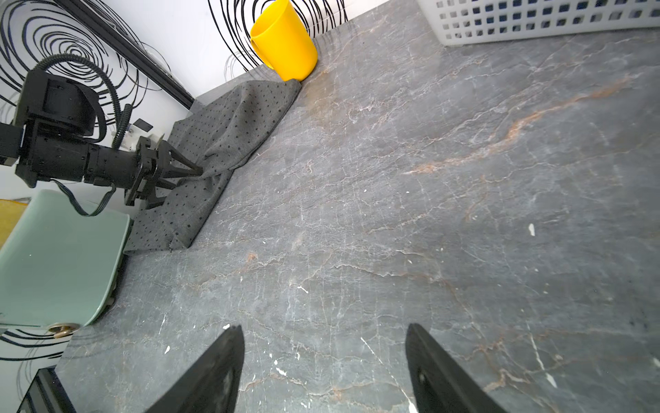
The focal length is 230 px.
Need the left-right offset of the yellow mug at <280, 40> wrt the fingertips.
74 mm to the left
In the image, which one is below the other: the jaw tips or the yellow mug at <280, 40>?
the jaw tips
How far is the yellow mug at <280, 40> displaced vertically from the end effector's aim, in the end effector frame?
144 mm up
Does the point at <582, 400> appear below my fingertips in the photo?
yes
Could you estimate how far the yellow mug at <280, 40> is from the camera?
approximately 374 mm
